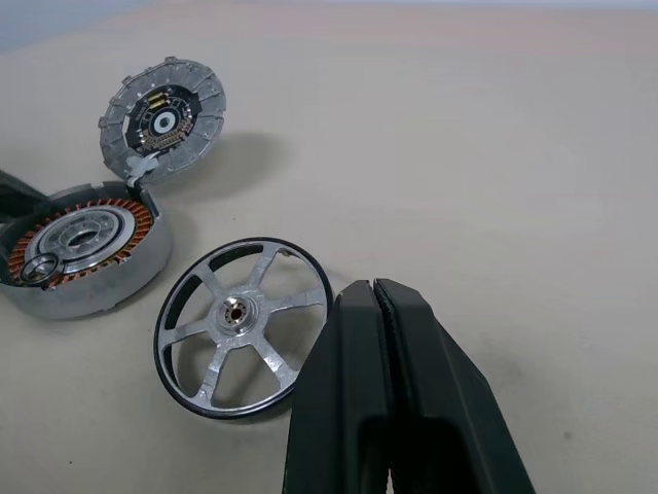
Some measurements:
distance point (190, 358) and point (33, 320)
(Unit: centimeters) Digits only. 9.5
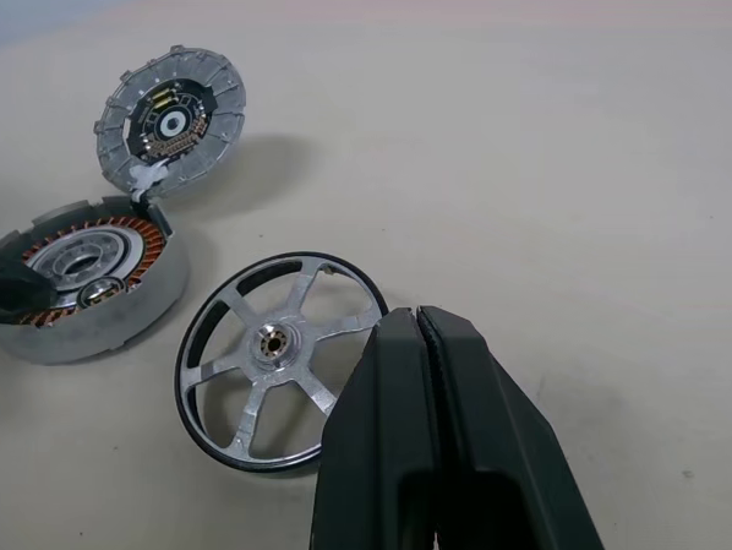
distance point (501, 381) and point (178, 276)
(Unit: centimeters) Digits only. 19.2
